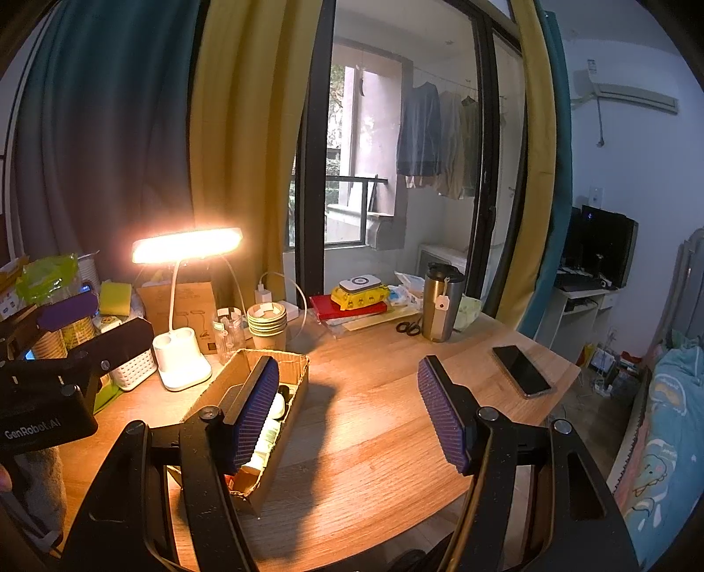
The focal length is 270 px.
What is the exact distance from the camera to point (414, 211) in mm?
2482

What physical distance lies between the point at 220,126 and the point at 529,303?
1.291 meters

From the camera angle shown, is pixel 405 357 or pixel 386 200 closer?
pixel 405 357

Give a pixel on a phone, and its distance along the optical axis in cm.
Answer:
(522, 370), 45.7 cm

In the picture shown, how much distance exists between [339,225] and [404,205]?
0.682 m

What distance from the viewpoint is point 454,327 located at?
0.627 meters

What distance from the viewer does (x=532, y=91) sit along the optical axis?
78.7 centimetres

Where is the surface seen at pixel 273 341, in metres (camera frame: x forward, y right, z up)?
(0.476, -0.136, -0.097)

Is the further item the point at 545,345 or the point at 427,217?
the point at 427,217

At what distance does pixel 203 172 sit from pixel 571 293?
1434 millimetres

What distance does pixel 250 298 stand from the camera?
647 mm

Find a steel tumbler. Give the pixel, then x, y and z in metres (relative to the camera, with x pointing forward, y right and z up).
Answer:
(442, 302), at (0.538, 0.197, -0.029)

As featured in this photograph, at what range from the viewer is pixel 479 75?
88.1 cm

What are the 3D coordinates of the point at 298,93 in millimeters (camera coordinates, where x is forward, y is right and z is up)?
(491, -111, 438)

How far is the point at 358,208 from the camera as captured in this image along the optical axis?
257.8 centimetres

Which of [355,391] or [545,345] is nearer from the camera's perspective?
[355,391]

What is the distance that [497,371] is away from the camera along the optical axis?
0.479 metres

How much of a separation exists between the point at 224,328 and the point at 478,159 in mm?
1267

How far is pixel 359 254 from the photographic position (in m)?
2.514
